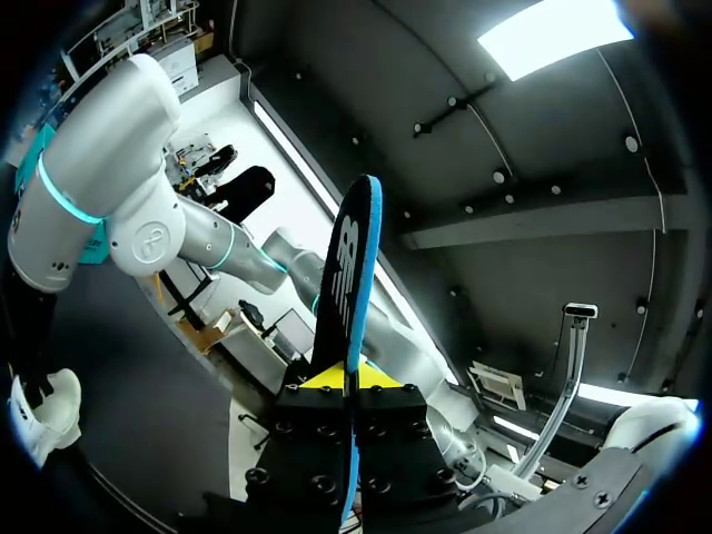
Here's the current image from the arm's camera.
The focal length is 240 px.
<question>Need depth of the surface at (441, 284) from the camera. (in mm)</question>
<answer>3584 mm</answer>
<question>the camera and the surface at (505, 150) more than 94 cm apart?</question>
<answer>Yes</answer>
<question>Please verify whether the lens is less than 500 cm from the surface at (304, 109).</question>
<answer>Yes</answer>
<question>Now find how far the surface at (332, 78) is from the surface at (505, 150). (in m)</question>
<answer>2.535 m</answer>
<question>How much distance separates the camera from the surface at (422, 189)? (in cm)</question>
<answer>277.3 cm</answer>
